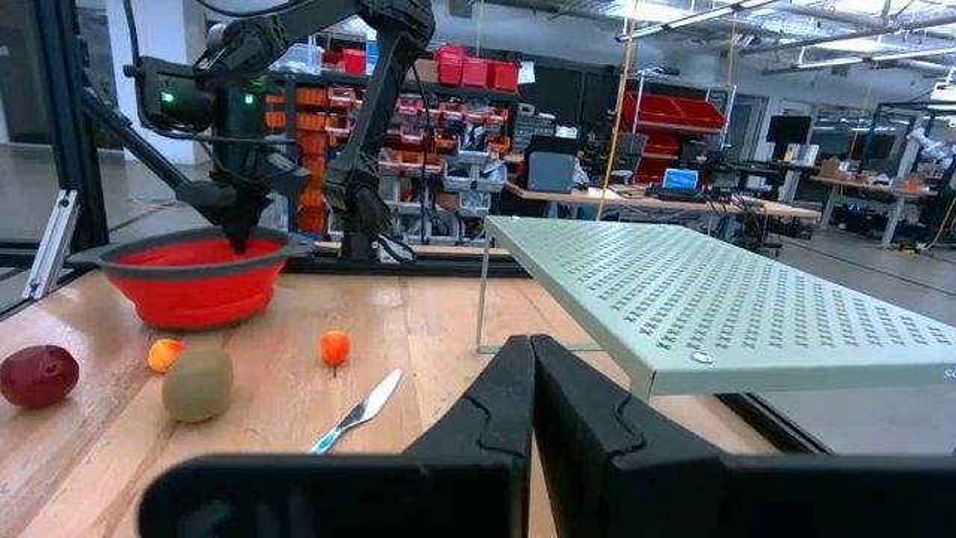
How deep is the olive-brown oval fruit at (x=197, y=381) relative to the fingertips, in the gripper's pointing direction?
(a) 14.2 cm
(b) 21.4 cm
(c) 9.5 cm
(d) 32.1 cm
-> (b) 21.4 cm
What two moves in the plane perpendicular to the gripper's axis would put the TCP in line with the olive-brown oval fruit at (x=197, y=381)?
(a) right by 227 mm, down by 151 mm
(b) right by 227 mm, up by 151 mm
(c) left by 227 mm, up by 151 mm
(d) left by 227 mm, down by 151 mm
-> (d) left by 227 mm, down by 151 mm
